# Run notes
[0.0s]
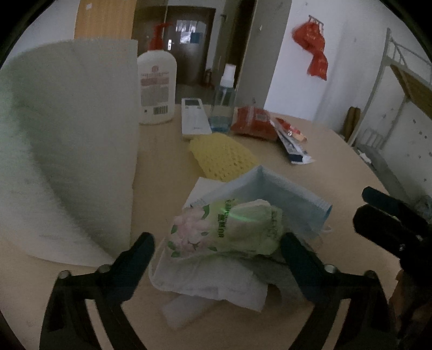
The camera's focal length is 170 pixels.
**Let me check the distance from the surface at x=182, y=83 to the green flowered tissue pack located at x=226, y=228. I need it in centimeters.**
They're about 402.7 centimeters apart.

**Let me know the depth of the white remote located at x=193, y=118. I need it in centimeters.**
Its depth is about 28.8 centimeters.

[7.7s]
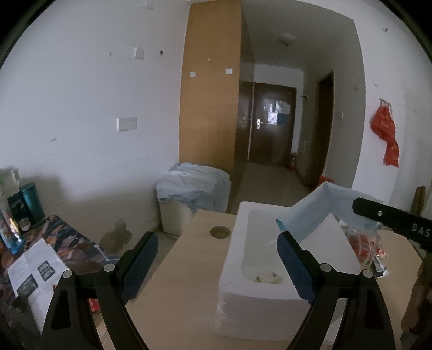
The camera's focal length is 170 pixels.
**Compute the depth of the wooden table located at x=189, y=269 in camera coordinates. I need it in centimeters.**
Its depth is about 32.9 centimeters.

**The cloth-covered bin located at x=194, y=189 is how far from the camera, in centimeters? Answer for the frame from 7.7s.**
130.4 centimeters, roughly.

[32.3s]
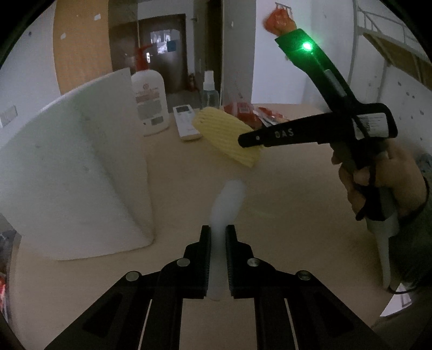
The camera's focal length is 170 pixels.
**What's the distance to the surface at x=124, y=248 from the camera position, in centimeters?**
15.3 centimeters, roughly.

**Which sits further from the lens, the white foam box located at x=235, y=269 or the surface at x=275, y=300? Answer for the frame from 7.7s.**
I think the white foam box located at x=235, y=269.

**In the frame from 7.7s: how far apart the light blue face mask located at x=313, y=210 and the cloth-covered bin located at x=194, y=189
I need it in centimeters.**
About 116.7 centimeters, straight-line.

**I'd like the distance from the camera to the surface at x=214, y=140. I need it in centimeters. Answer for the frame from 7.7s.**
Roughly 159.2 centimeters from the viewpoint.

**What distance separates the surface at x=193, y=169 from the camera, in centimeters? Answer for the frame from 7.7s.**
It's about 161.8 centimeters away.

